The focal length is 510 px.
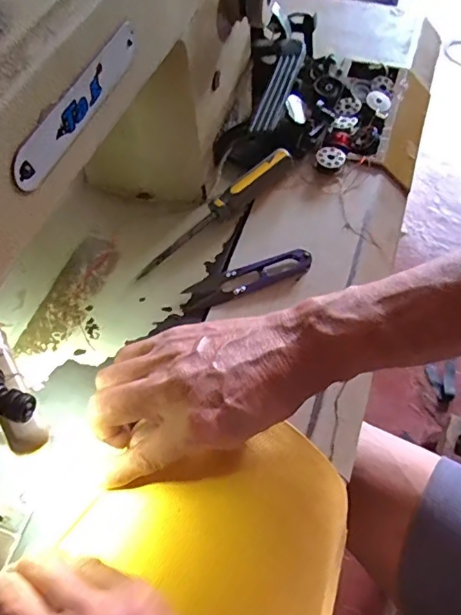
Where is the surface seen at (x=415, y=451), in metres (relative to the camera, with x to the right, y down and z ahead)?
(0.182, 0.142, 0.507)

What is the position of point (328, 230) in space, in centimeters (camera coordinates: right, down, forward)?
(8.0, -6.3, 42.1)

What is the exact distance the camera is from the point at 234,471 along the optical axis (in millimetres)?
314

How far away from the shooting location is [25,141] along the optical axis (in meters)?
0.202

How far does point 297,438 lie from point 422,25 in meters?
0.490

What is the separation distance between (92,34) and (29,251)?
225 mm

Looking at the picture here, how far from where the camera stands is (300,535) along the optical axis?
30.4 centimetres

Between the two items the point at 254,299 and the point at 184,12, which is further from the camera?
the point at 254,299

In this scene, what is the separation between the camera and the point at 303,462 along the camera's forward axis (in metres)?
0.320

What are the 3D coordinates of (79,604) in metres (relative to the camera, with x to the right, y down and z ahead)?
(-0.067, 0.133, 0.229)

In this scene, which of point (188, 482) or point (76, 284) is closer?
point (188, 482)

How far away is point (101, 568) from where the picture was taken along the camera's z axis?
0.861 feet

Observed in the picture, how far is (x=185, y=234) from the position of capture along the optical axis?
412mm

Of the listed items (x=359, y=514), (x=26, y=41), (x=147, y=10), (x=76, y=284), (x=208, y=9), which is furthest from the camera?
(x=359, y=514)

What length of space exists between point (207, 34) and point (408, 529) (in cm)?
43.7

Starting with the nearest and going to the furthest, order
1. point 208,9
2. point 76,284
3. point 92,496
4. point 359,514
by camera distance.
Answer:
point 92,496
point 208,9
point 76,284
point 359,514

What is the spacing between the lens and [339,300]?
1.001 feet

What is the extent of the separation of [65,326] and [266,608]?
0.227 meters

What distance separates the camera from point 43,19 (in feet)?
0.668

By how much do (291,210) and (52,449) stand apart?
26.2 cm

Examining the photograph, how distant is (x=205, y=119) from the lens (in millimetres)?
385

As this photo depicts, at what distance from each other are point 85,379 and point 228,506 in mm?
128

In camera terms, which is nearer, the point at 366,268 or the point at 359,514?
the point at 366,268
